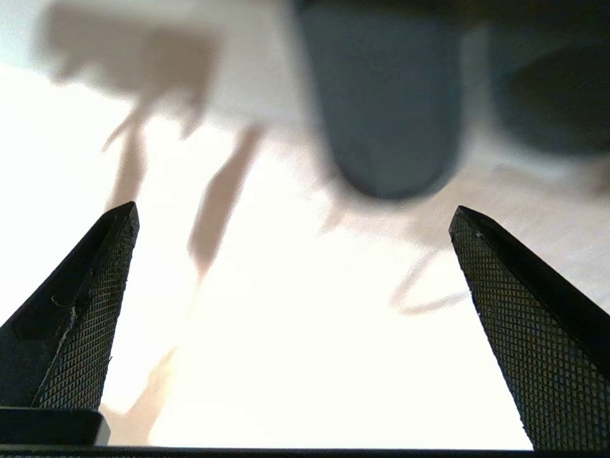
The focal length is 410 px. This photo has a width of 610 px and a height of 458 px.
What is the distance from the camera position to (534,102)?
0.229 meters

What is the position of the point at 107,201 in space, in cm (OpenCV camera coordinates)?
(-17.8, -2.4, 35.5)

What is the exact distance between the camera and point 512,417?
0.338m

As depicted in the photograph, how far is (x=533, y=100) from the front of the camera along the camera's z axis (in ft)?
0.750

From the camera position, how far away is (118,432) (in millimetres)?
393

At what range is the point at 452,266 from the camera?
326mm

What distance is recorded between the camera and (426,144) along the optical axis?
9.37 inches

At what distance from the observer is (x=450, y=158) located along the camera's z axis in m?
0.239

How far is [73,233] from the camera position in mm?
365

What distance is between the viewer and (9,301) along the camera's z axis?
387mm
